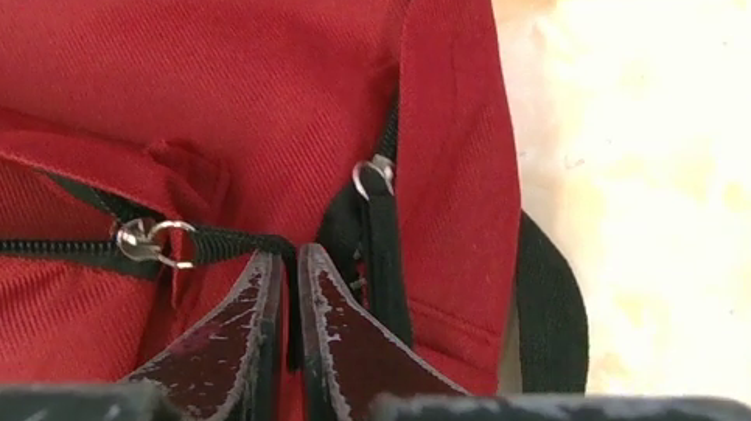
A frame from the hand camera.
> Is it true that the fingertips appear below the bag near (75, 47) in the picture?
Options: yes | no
yes
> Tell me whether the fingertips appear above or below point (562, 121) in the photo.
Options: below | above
below
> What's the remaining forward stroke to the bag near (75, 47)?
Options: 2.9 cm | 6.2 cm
6.2 cm
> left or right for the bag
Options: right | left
left
